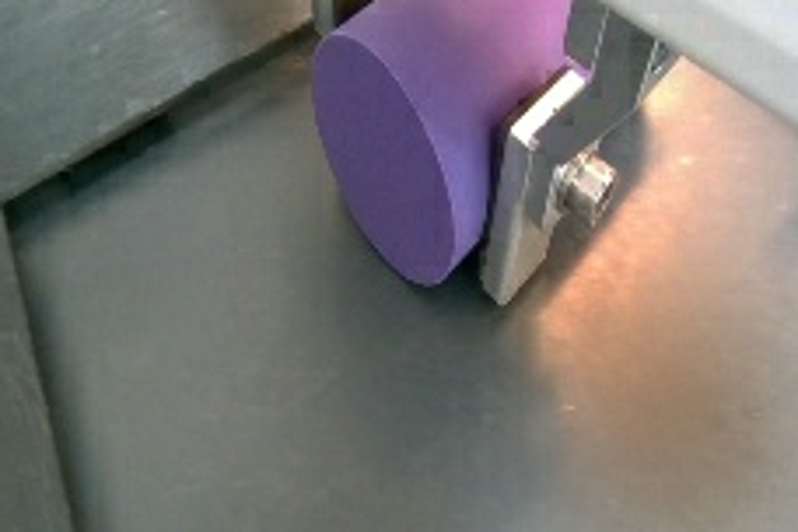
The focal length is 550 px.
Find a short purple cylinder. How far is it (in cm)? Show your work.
Position in the image: (411, 96)
Edge pixels: (324, 46), (495, 126)
Apparent span = √((495 − 324)² + (126 − 46)²) = 189 px
Real span ≈ 4.1 cm
Distance = focal length × real span / apparent span = 550 × 4.1 / 189 = 11.9 cm
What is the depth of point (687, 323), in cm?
13.4
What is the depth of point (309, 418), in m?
0.129
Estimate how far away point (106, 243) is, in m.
0.160
